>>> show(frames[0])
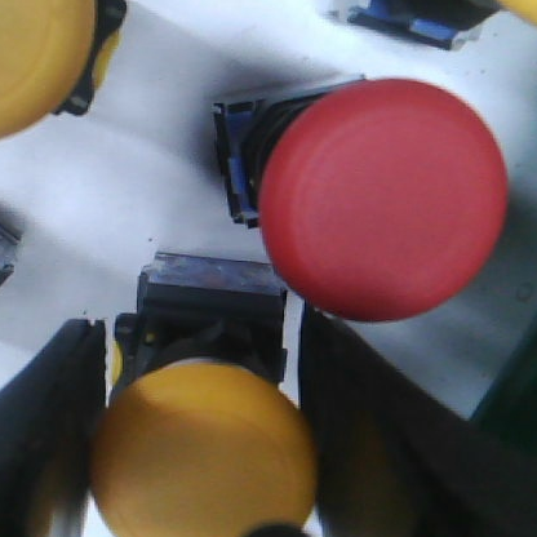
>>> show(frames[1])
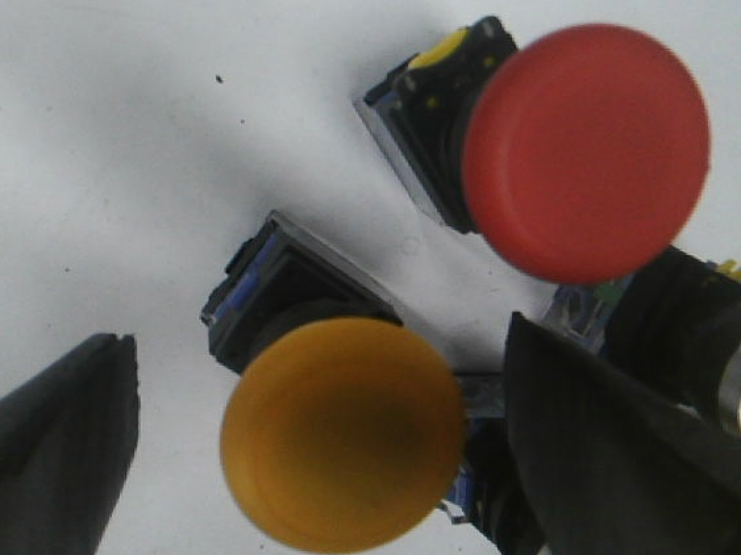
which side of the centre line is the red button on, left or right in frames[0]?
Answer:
Right
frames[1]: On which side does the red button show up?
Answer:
Right
